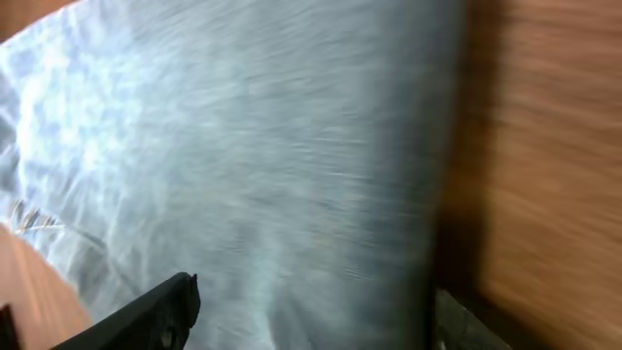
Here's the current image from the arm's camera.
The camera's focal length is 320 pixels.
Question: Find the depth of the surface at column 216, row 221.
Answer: Approximately 15.2 centimeters.

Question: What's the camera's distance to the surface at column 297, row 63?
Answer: Approximately 12.2 centimeters.

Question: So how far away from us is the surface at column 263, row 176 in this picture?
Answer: Approximately 13.3 centimeters.

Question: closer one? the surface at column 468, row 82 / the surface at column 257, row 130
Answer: The surface at column 468, row 82.

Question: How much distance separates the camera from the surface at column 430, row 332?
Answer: Approximately 9.3 centimeters.

